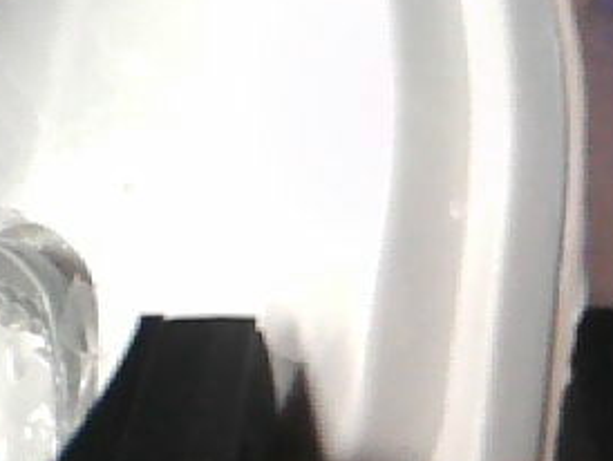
Q1. I'd like to know the distance between pixel (558, 296) and pixel (408, 133). [centimetres] Reply in plain English.
A1. A straight line from pixel (558, 296) to pixel (408, 133) would be 2.2 cm long.

Q2. how far is pixel (500, 166) from pixel (327, 417) in real life
[centimetres] Reply in plain English.
A2. The distance separating pixel (327, 417) and pixel (500, 166) is roughly 3.0 cm.

Q3. What distance is pixel (376, 260) from the camera at in centimetres? Reply in plain English.
A3. Relative to the camera, pixel (376, 260) sits at a depth of 11.1 cm.

Q4. How much distance separates the camera from pixel (99, 202) in centimetres? Reply in plain English.
A4. The camera is separated from pixel (99, 202) by 17.8 cm.

Q5. Give me the range from the camera to pixel (500, 166). [centimetres] Reply in plain English.
A5. Seen from the camera, pixel (500, 166) lies at a depth of 11.1 cm.

Q6. Tell me the distance from the viewpoint to pixel (359, 274). [centimetres] Reply in plain English.
A6. Pixel (359, 274) has a depth from the camera of 11.2 cm.

Q7. Less than 5 cm from the camera: is that where pixel (558, 296) is?
A7. No

Q8. How far is pixel (327, 417) from where the picture was taken in centimetres? Reply in plain English.
A8. By my estimate, pixel (327, 417) is 11.1 cm from the camera.

